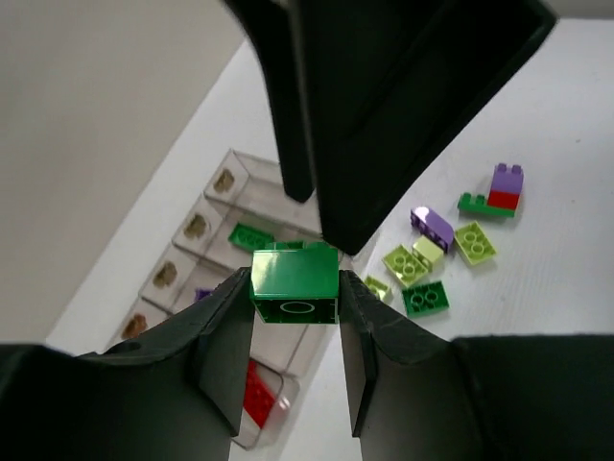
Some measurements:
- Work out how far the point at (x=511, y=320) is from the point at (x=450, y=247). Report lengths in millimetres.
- About 105 mm.
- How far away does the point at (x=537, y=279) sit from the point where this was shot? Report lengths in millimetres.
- Around 416 mm.
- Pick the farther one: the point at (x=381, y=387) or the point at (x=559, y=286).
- The point at (x=559, y=286), I'd say.
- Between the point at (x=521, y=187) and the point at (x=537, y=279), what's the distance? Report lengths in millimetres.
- 105 mm or so.
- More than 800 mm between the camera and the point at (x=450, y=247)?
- no
